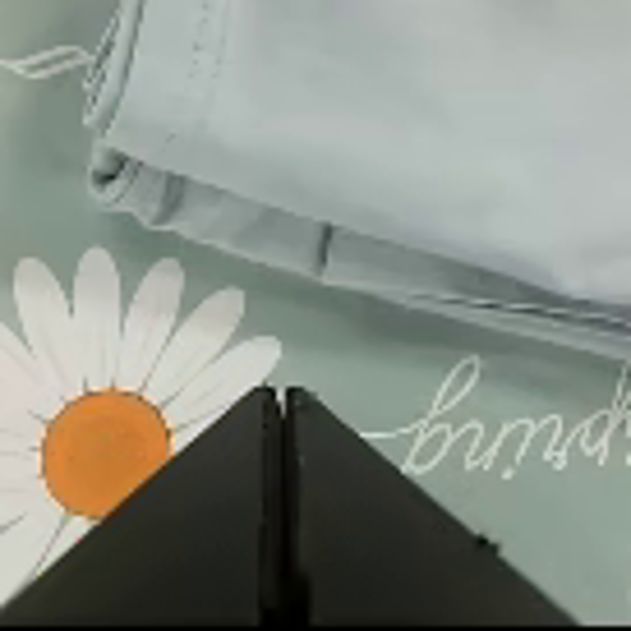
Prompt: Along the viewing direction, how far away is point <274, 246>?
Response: Around 33.6 centimetres

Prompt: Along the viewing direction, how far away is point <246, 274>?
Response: Around 33.3 centimetres

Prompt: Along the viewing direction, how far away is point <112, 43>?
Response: Around 31.2 centimetres

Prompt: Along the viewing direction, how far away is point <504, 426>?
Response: Around 36.8 centimetres

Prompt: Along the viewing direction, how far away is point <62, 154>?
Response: Around 31.2 centimetres

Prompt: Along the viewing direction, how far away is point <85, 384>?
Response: Around 31.8 centimetres

